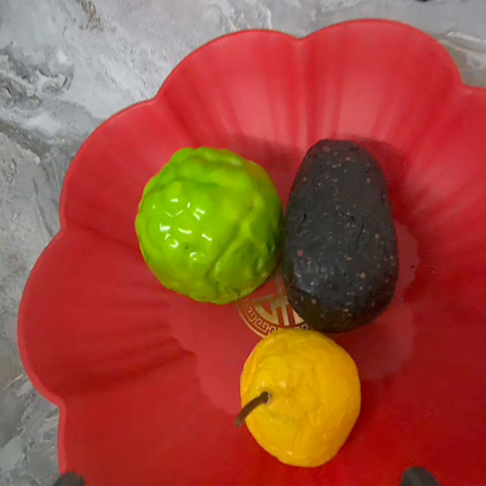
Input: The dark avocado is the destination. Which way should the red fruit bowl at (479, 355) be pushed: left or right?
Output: left
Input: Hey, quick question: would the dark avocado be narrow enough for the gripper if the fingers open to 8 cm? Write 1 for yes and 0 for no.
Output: 1
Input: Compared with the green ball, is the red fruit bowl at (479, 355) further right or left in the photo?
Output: right
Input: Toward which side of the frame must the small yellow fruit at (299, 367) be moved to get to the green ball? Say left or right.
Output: left
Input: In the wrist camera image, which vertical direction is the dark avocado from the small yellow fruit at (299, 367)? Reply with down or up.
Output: up
